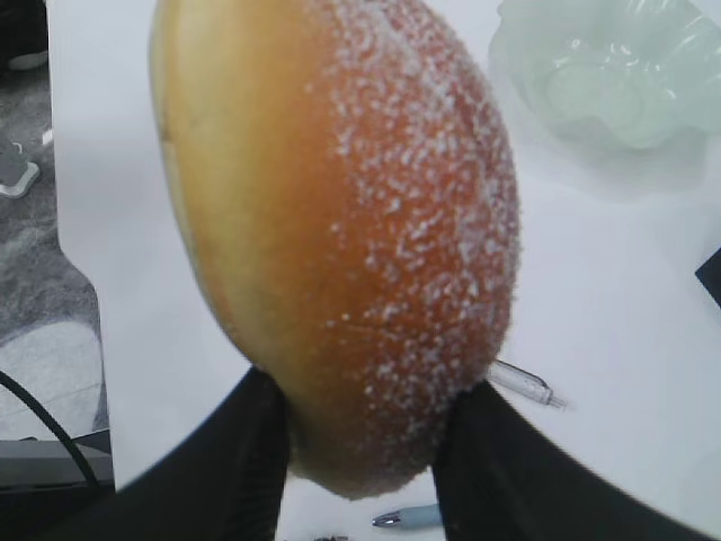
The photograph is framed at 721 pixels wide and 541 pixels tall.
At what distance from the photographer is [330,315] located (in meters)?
0.083

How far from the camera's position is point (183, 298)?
408 mm

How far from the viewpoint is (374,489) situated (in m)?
0.110

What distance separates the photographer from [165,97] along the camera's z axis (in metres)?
0.084

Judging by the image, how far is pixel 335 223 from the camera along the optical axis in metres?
0.078

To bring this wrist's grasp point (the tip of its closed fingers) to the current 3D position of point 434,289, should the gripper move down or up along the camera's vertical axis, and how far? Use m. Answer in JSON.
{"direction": "up", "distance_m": 0.020}

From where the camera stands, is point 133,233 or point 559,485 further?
point 133,233

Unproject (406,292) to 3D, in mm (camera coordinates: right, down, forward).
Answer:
(6, 6, 81)

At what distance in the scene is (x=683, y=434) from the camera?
1.177 ft

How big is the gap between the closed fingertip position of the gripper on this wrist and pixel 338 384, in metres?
0.032

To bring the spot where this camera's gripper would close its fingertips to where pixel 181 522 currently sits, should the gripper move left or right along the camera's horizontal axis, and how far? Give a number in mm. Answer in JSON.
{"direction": "left", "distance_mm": 19}

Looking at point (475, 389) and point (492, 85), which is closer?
point (475, 389)

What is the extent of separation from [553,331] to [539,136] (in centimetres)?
19.2

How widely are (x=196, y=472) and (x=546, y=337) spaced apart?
1.167ft

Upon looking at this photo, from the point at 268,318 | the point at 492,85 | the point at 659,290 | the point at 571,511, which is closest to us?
the point at 571,511

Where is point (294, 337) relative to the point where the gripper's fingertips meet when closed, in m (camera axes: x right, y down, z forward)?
(-0.010, -0.012, -0.034)

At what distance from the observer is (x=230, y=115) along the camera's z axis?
7.8cm

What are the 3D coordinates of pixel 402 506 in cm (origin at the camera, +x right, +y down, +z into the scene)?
(2.4, 15.3, 33.2)

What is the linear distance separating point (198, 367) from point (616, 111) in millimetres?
433

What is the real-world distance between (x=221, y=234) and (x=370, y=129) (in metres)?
0.028

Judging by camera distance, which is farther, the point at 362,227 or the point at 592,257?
the point at 592,257

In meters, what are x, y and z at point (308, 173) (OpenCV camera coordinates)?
(-0.008, -0.011, 0.077)

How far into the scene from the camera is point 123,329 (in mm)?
395

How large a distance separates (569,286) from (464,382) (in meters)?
0.349

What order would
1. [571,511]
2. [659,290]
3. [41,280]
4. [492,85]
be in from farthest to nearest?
[41,280] → [492,85] → [659,290] → [571,511]

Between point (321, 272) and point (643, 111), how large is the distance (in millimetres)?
533

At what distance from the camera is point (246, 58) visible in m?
0.077
